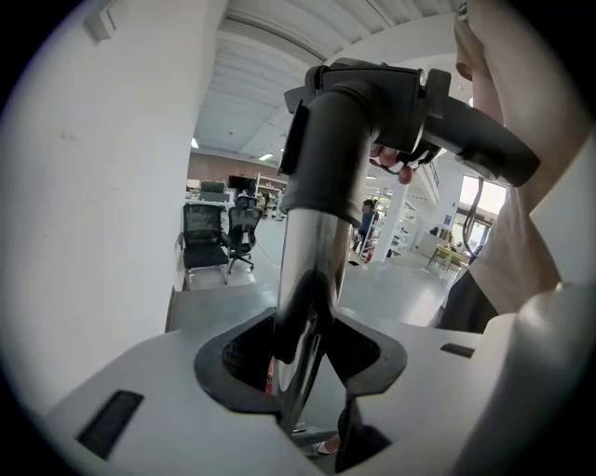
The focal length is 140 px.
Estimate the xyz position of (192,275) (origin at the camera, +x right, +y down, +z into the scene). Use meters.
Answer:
(-1.464, 0.497, 1.660)

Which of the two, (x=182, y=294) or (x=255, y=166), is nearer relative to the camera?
(x=182, y=294)

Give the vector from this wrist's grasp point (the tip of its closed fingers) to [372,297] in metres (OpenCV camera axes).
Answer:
(1.064, 0.761, 1.673)

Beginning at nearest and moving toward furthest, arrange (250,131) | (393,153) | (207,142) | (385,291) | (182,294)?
1. (393,153)
2. (182,294)
3. (385,291)
4. (250,131)
5. (207,142)

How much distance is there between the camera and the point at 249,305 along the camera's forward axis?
1180mm

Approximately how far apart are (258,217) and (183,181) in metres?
1.094

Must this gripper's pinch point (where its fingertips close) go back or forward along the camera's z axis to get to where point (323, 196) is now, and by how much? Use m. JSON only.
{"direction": "back", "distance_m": 0.048}

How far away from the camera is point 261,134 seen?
3.195 meters

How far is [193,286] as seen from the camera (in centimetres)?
147.6

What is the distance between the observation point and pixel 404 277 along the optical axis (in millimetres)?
2537

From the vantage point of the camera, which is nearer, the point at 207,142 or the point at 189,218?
the point at 189,218

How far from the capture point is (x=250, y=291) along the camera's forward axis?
4.488 ft

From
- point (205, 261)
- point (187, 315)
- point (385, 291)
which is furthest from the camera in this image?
point (385, 291)

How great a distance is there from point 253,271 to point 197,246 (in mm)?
924

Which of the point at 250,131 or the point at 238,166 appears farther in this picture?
the point at 238,166

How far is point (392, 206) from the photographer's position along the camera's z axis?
261.5 centimetres

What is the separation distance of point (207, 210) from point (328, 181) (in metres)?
2.047

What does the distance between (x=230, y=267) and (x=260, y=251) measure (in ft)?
3.244

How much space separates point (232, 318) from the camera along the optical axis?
99.4 centimetres

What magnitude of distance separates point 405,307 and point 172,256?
9.550 ft

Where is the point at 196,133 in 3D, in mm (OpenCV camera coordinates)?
(-3116, -3318, 3169)

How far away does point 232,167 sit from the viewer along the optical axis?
510.8cm

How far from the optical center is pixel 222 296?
1.191 metres

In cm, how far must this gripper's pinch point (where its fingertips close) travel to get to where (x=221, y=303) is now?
131.2

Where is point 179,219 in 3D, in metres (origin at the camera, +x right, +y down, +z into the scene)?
(-1.356, -0.233, 1.327)

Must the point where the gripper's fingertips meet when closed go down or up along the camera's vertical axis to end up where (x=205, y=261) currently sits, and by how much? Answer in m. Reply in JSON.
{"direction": "down", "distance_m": 0.188}

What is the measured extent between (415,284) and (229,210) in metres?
3.562
